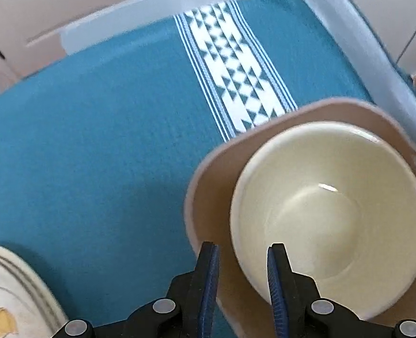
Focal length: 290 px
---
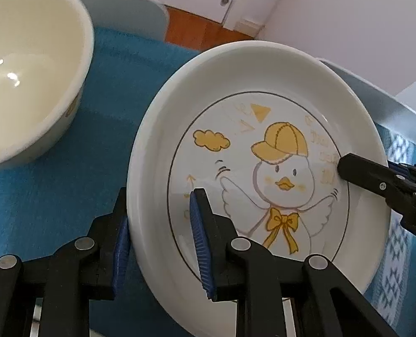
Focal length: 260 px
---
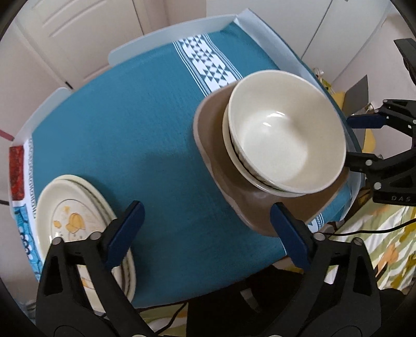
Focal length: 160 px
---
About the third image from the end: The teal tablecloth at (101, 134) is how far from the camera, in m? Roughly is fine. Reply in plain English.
In camera coordinates, the teal tablecloth at (101, 134) has a depth of 0.25 m.
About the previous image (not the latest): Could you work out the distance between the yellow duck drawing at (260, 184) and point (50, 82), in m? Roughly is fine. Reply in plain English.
Between the yellow duck drawing at (260, 184) and point (50, 82), the distance is 0.15 m.
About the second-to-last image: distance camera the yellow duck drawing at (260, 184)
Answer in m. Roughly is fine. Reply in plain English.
Seen from the camera, the yellow duck drawing at (260, 184) lies at a depth of 0.16 m.
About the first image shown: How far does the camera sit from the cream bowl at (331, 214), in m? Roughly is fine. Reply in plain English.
Judging by eye, the cream bowl at (331, 214) is 0.16 m from the camera.
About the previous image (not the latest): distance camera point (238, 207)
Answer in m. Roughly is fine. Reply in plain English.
The range from the camera to point (238, 207) is 0.15 m.
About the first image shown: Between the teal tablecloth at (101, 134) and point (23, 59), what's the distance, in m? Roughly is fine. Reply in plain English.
Between the teal tablecloth at (101, 134) and point (23, 59), the distance is 1.44 m.
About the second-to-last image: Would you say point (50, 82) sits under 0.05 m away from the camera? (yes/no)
No.
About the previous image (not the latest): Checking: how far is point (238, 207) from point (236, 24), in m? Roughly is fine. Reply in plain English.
Between point (238, 207) and point (236, 24), the distance is 1.32 m.
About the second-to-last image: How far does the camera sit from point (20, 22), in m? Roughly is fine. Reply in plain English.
The estimated depth of point (20, 22) from the camera is 0.11 m.
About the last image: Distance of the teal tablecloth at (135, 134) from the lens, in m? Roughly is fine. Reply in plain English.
Along the camera's viewing axis, the teal tablecloth at (135, 134) is 0.20 m out.
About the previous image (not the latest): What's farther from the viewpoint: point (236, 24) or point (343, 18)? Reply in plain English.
Of point (236, 24) and point (343, 18), the one farther from the camera is point (236, 24).
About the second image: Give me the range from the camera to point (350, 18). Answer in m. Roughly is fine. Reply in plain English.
Along the camera's viewing axis, point (350, 18) is 0.48 m out.
